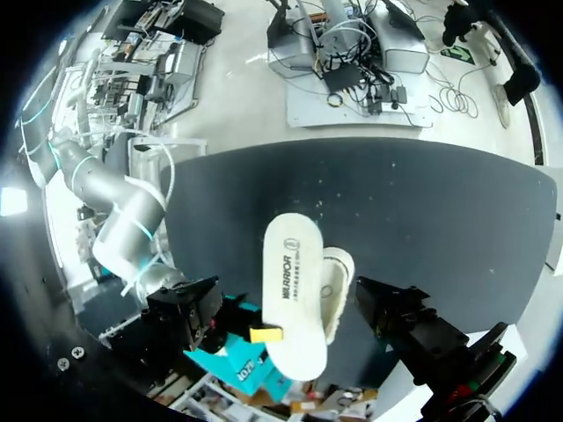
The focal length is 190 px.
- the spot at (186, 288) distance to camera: 8.2 cm
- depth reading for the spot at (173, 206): 52.5 cm
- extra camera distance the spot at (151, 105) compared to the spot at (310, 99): 84.0 cm
